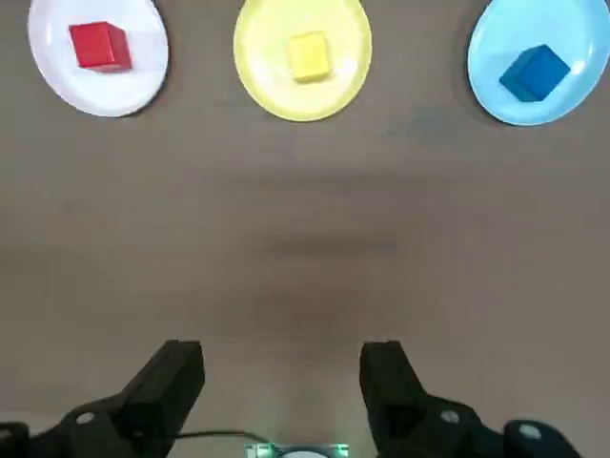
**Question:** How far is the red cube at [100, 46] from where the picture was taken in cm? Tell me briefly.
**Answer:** Approximately 46.6 cm.

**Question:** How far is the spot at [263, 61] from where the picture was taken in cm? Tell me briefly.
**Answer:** Approximately 50.4 cm.

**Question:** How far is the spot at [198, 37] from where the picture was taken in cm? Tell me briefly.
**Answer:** Approximately 50.5 cm.

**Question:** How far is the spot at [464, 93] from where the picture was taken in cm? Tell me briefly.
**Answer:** Approximately 52.1 cm.

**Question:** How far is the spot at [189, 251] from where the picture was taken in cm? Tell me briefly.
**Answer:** Approximately 59.0 cm.

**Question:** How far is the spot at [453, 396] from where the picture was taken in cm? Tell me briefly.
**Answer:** Approximately 66.4 cm.

